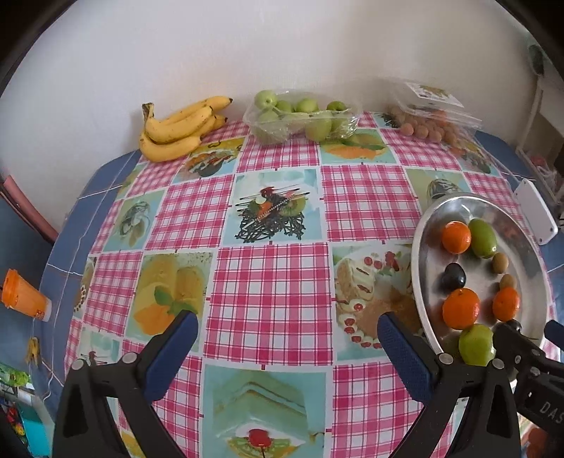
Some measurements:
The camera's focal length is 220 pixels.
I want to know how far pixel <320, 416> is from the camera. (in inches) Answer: The camera is 5.7 in from pixel <320, 416>.
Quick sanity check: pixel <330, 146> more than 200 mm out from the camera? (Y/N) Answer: Y
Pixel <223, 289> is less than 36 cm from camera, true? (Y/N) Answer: Y
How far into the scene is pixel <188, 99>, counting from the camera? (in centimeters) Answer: Somewhere near 36.6 cm.
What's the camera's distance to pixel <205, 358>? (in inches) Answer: 7.3 in.
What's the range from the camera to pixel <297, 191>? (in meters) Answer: The depth is 0.275 m.
